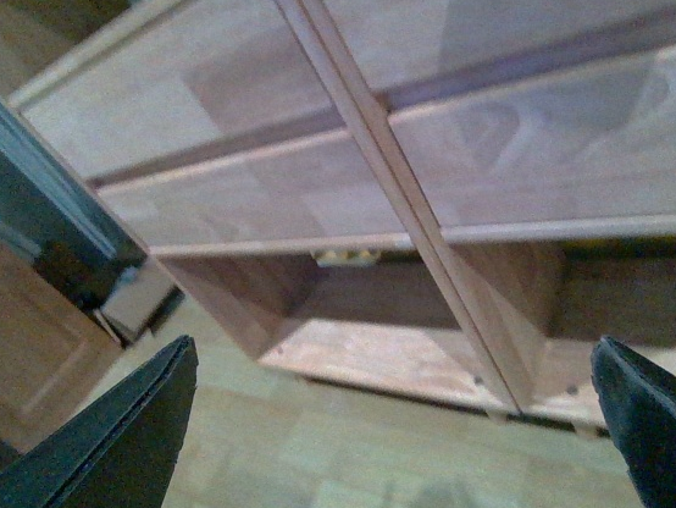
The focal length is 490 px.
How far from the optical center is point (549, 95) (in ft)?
1.126

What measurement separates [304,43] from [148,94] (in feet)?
0.798

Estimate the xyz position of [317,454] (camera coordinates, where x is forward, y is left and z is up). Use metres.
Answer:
(0.958, 0.039, -0.394)

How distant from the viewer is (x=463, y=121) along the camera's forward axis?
394mm

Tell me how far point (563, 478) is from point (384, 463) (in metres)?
0.301

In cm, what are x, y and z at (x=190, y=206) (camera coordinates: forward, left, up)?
(70.6, 21.2, 6.8)

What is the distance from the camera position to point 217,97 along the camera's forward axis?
1.662ft

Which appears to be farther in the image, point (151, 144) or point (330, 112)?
point (151, 144)

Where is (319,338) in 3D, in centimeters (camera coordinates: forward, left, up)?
(105.8, 4.1, -18.3)

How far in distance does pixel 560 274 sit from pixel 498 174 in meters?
0.475

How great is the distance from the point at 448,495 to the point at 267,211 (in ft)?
1.753

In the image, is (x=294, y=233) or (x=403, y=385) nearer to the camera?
(x=294, y=233)

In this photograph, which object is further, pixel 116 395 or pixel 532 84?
pixel 532 84

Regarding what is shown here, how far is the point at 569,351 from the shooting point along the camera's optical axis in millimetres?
728

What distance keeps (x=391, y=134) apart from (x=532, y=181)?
0.131m

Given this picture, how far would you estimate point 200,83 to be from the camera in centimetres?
50.2

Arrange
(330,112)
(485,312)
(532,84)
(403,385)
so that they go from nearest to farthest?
(532,84)
(330,112)
(485,312)
(403,385)

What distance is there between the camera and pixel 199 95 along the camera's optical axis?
1.699 ft

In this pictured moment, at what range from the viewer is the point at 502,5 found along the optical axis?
312mm

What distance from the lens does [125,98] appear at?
0.581m

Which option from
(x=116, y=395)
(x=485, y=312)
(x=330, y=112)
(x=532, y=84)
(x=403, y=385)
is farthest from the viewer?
(x=403, y=385)

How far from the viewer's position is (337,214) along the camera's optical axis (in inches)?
22.35

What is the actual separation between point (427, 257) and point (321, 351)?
0.536m
